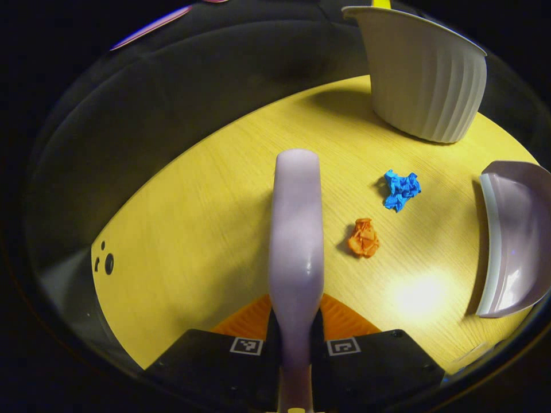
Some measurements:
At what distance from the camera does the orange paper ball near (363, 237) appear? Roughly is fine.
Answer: about 143mm
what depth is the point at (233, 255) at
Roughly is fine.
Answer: about 182mm
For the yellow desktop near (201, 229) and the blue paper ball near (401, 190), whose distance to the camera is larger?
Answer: the yellow desktop
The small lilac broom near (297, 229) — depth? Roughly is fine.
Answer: about 113mm
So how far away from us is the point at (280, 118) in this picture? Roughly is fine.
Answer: about 280mm
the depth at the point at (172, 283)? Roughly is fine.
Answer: about 183mm
